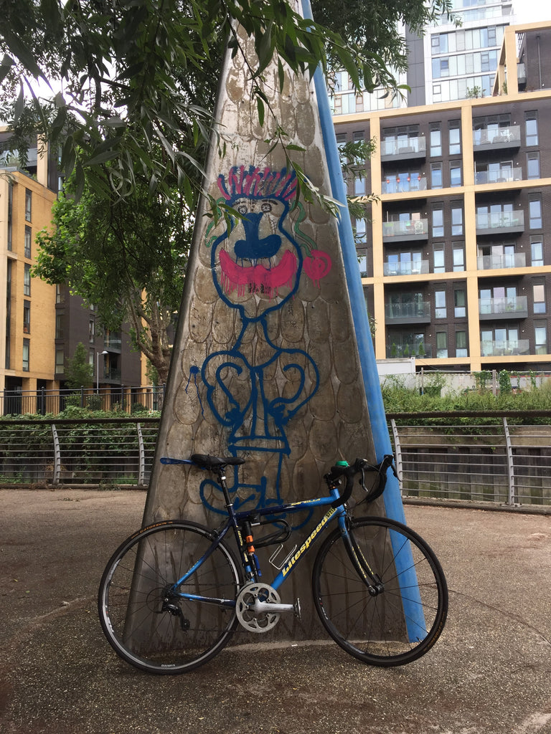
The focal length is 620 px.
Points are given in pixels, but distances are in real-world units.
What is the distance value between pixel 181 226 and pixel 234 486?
5484 mm

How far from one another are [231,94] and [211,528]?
9.11ft

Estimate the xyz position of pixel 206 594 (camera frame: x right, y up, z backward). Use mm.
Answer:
(-380, -1262, -3424)

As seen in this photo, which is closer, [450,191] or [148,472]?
[148,472]

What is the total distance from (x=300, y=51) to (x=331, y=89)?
24.5ft

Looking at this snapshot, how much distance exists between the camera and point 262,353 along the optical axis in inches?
149

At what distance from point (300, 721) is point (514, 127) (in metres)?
42.6

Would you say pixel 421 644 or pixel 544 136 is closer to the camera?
pixel 421 644

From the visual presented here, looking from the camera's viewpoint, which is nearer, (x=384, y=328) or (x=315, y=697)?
(x=315, y=697)

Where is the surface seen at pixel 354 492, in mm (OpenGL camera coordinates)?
(454, -723, -3570)

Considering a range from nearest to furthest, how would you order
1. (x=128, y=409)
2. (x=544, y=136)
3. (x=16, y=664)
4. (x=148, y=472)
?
(x=16, y=664)
(x=148, y=472)
(x=128, y=409)
(x=544, y=136)

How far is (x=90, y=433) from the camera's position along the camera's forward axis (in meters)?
13.1

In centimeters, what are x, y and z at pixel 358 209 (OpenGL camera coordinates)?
(159, 301, -1183)

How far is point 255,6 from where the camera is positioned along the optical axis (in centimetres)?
231

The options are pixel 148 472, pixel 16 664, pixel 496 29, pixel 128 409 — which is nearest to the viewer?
pixel 16 664

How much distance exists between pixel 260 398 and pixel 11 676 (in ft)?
6.33

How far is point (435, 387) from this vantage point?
2064 cm

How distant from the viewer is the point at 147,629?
3359mm

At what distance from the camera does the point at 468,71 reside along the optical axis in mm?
64562

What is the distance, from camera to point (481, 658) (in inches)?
127

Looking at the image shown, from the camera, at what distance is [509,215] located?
38531 mm

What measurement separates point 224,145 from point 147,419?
715cm

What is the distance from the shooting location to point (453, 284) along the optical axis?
130ft
